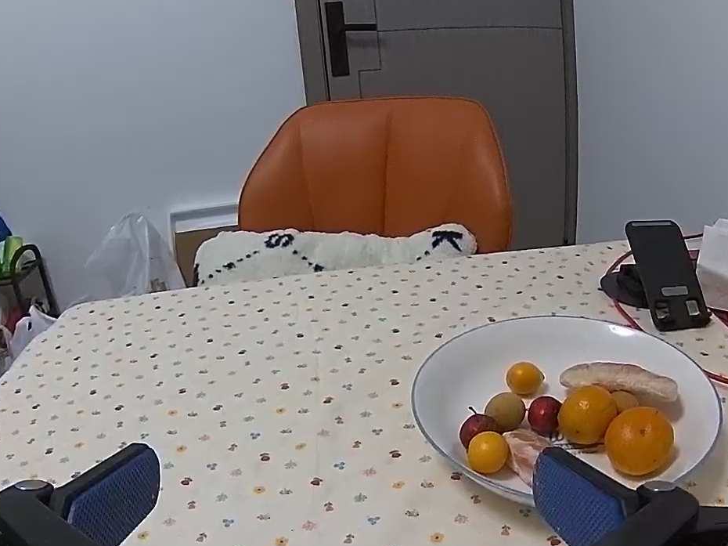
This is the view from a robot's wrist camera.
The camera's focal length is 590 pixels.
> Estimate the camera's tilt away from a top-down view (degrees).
68
